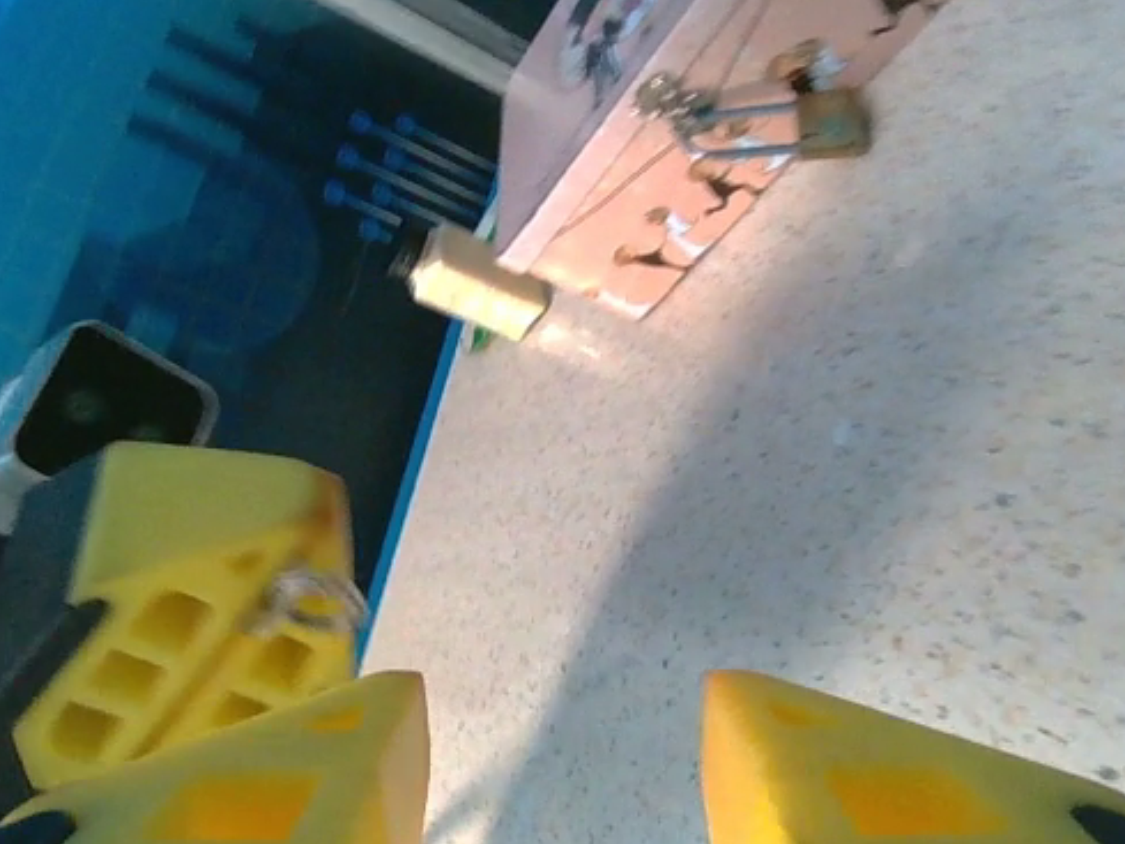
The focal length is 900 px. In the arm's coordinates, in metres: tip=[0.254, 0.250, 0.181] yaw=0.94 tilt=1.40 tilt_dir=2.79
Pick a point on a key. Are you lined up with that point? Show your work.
Key: pixel (307, 599)
Spot straight below the gripper: right of the image
Gap right in the image ~ -0.057 m
Gap up in the image ~ 0.039 m
Image right, in the arm's axes = (cos(yaw), sin(yaw)) = (cos(0.94), sin(0.94)) = (0.590, 0.808)
Image up, in the arm's axes = (-sin(yaw), cos(yaw)) = (-0.808, 0.590)
Move = gap right * image right + gap up * image up = -0.057 * (0.590, 0.808) + 0.039 * (-0.808, 0.590) = (-0.065, -0.023) m
Goal = tip + move = (0.254, 0.250) + (-0.065, -0.023) = (0.189, 0.227) m
Length of the move = sqrt((-0.065)**2 + (-0.023)**2) = 0.069 m
Lined up (within 0.02 m)? 0.069 >= 0.02, so no
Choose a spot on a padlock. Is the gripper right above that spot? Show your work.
Padlock: pixel (829, 120)
Spot straight below the gripper: right of the image
Gap right in the image ~ -0.019 m
Gap up in the image ~ 0.290 m
Image right, in the arm's axes = (cos(yaw), sin(yaw)) = (cos(0.94), sin(0.94)) = (0.590, 0.808)
Image up, in the arm's axes = (-sin(yaw), cos(yaw)) = (-0.808, 0.590)
Move = gap right * image right + gap up * image up = -0.019 * (0.590, 0.808) + 0.290 * (-0.808, 0.590) = (-0.246, 0.156) m
Goal = tip + move = (0.254, 0.250) + (-0.246, 0.156) = (0.008, 0.406) m
Length of the move = sqrt((-0.246)**2 + 0.156**2) = 0.291 m
Lined up (within 0.02 m)? 0.291 >= 0.02, so no
